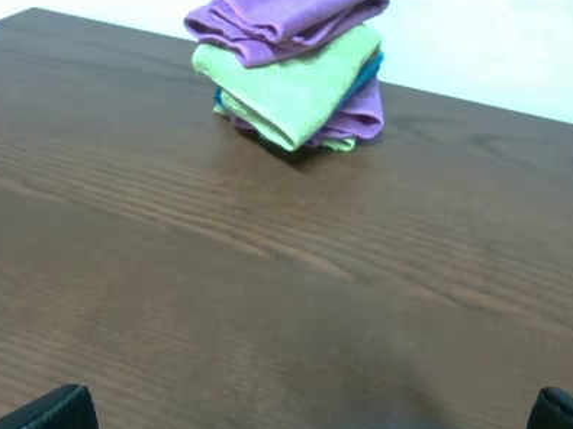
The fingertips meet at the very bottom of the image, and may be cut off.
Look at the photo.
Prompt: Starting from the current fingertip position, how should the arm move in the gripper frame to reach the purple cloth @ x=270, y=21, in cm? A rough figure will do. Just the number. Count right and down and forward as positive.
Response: -3, -7, +33

